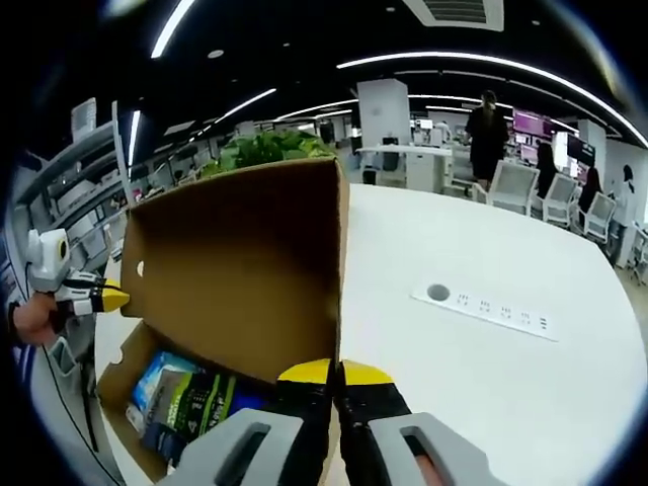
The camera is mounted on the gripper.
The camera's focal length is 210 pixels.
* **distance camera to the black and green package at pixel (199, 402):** 0.143 m
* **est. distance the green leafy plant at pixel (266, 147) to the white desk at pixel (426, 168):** 2.703 m
